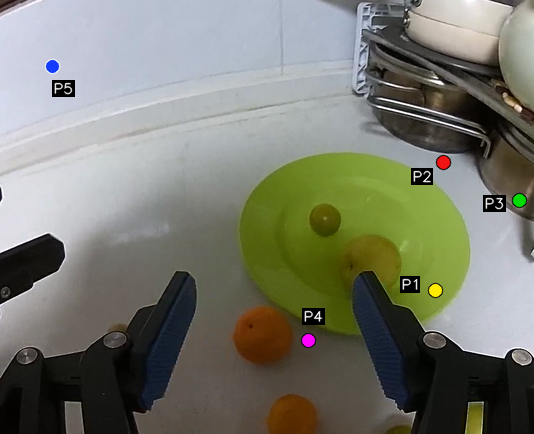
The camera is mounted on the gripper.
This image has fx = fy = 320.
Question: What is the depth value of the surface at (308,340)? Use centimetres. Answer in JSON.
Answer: {"result_cm": 23.3}

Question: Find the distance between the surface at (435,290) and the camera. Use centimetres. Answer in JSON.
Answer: {"result_cm": 23.5}

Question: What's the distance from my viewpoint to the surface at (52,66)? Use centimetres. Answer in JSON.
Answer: {"result_cm": 35.0}

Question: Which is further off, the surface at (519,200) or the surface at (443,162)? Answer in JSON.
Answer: {"result": "surface at (443,162)"}

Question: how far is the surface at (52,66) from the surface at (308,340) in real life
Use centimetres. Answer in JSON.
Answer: {"result_cm": 47.5}

